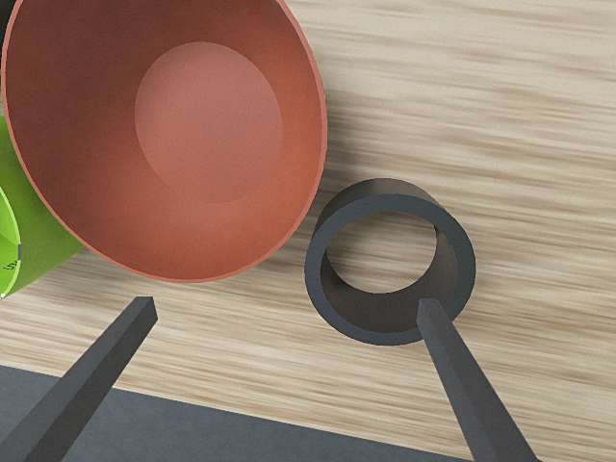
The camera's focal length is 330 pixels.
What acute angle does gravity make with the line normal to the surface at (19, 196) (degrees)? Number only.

89

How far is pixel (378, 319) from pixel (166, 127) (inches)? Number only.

7

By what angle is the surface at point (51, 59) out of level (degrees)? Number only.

75

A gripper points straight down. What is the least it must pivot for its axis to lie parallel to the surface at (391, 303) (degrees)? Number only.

0

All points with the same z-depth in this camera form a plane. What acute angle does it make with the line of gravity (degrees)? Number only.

70

